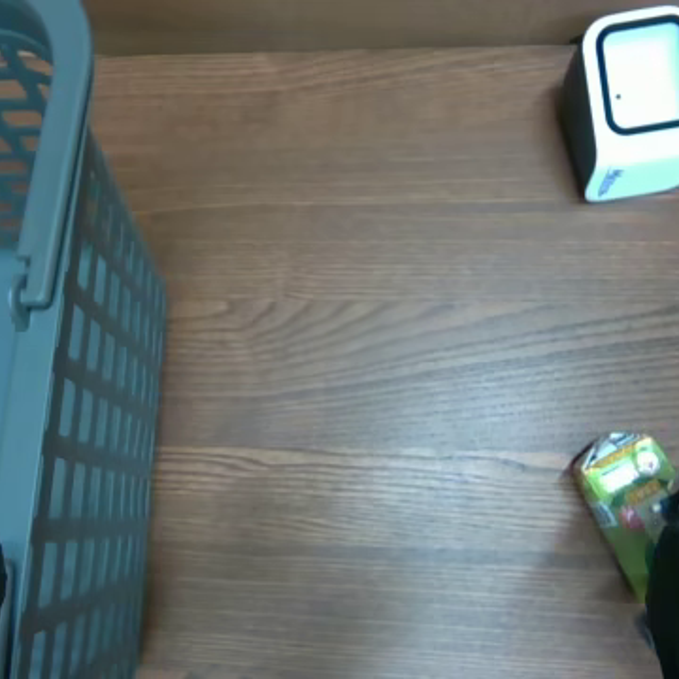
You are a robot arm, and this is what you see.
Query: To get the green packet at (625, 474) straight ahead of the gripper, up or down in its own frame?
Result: down
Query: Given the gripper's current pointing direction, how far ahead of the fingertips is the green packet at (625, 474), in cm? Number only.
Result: 26.1
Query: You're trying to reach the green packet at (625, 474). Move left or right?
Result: right
